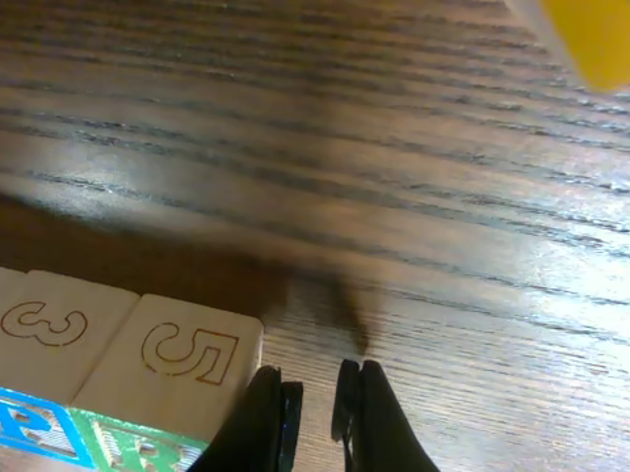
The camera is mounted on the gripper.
Prompt: distance gripper fingertips→the yellow cube seen at (622, 32)?
Response: Around 0.084 metres, I'd say.

